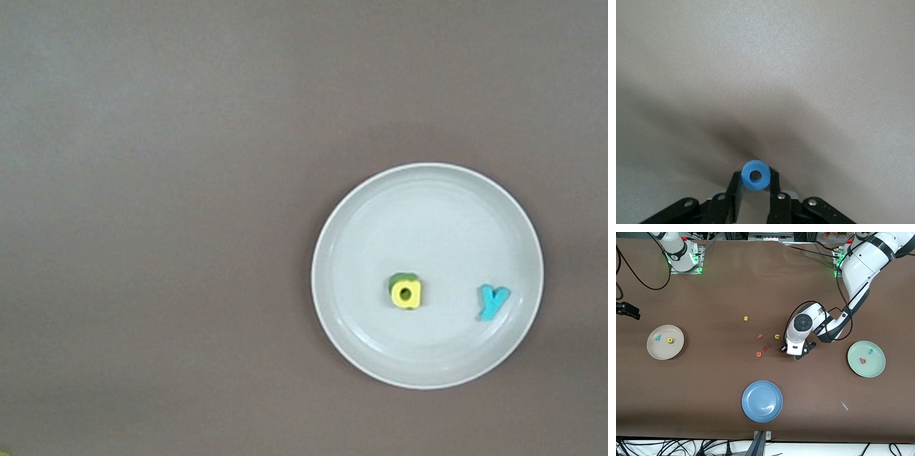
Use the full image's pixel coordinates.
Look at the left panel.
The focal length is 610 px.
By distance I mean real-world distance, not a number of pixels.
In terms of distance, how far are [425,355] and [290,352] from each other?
12.3cm

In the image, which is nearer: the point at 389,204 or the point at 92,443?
the point at 389,204

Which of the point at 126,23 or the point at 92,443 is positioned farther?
the point at 92,443

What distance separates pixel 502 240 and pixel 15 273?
0.435m

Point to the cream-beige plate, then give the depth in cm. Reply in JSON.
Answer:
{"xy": [362, 322], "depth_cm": 53.7}

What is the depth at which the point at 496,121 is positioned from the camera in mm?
506

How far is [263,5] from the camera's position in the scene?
51.6 cm

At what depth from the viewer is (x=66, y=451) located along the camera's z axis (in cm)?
59.7

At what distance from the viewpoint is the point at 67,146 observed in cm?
55.2

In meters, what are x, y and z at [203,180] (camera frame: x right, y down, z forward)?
(-0.085, -0.039, 0.543)

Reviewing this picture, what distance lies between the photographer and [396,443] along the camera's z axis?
558 mm

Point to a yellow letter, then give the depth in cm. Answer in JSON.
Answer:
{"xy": [407, 291], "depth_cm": 52.3}

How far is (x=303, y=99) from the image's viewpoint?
52.3cm

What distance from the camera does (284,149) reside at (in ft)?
1.741

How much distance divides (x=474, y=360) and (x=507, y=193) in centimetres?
15.1

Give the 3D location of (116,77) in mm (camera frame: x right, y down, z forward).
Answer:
(-154, -124, 539)

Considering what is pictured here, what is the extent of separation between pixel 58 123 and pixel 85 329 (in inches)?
7.24

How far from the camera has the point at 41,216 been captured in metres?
0.564

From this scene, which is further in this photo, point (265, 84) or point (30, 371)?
point (30, 371)
